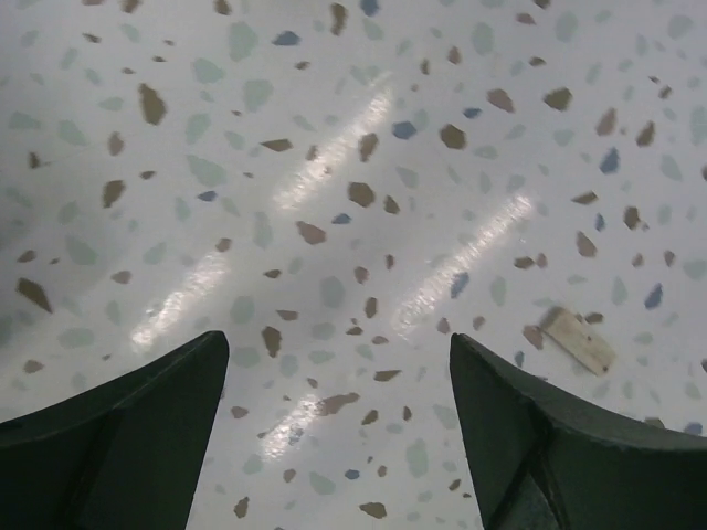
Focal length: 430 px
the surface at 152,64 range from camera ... 25.9 centimeters.
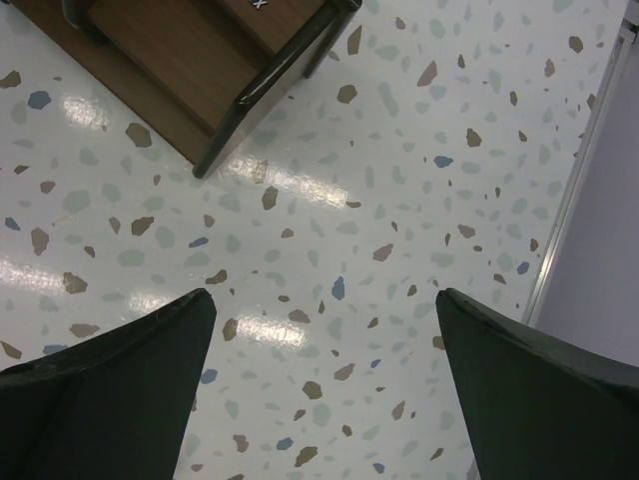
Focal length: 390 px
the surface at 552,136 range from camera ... 39.9 centimeters.
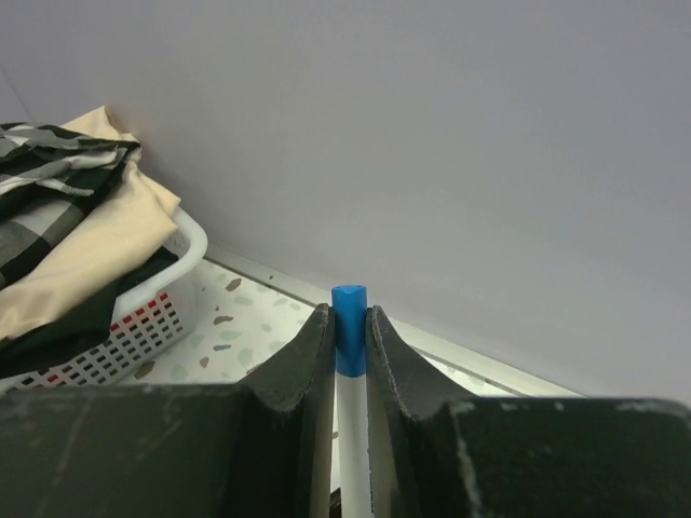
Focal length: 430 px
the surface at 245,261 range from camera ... 50.4 centimeters.
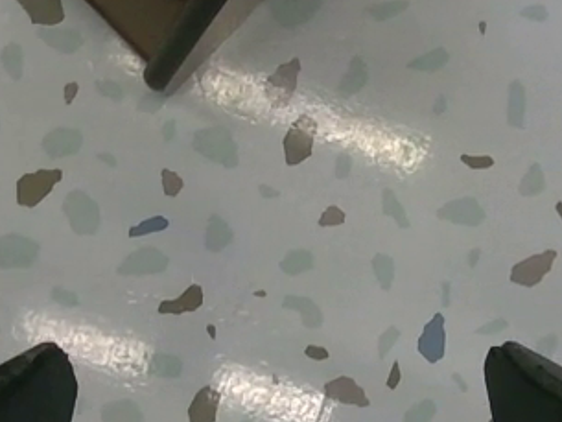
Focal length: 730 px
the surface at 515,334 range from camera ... 31.7 centimeters.
